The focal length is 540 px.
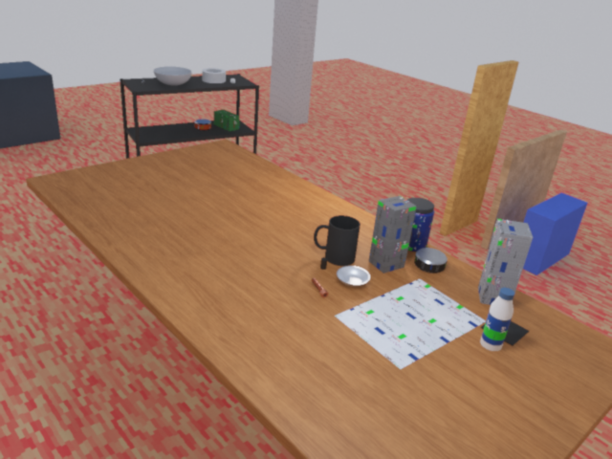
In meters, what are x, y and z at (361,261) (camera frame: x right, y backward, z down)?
(0.153, -1.492, 0.088)

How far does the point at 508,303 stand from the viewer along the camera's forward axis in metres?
1.15

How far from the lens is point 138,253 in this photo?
1.43 meters

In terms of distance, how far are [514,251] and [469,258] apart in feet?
5.29

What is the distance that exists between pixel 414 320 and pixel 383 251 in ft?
0.73

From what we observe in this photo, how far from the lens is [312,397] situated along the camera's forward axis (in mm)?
1039

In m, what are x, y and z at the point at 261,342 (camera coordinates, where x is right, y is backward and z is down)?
(-0.095, -1.164, 0.242)

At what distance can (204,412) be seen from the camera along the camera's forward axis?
5.923ft

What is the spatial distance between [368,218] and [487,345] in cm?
63.0

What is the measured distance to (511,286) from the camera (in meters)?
1.32

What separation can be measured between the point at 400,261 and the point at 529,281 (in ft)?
4.96

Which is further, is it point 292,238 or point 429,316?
point 292,238

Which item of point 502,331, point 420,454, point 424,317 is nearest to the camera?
point 420,454

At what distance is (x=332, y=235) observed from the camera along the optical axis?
1433 mm

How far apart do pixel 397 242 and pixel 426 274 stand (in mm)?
128

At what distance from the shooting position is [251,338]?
1.17m

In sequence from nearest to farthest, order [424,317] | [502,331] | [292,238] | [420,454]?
[420,454] < [502,331] < [424,317] < [292,238]

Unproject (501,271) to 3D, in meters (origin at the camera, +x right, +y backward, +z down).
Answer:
(0.471, -1.310, 0.100)

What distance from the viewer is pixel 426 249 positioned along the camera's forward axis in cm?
151.1

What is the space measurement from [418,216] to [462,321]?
0.34m

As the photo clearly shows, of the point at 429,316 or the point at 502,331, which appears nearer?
the point at 502,331

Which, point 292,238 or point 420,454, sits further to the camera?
point 292,238

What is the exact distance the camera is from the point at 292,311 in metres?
1.27
